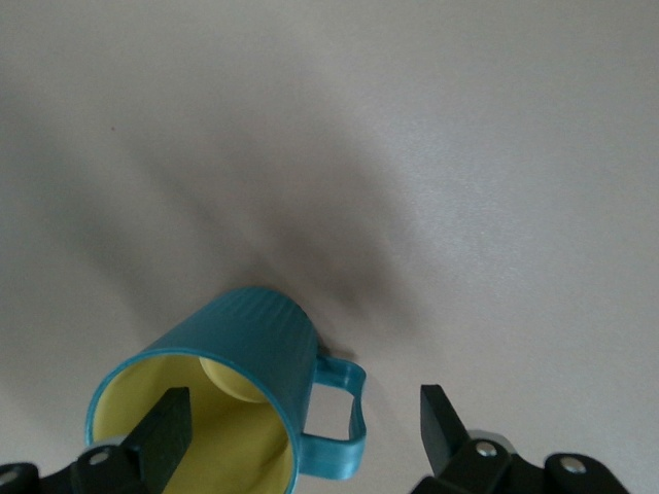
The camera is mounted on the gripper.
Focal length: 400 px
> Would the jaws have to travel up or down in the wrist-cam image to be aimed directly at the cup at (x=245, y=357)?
up
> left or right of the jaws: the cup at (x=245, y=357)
left
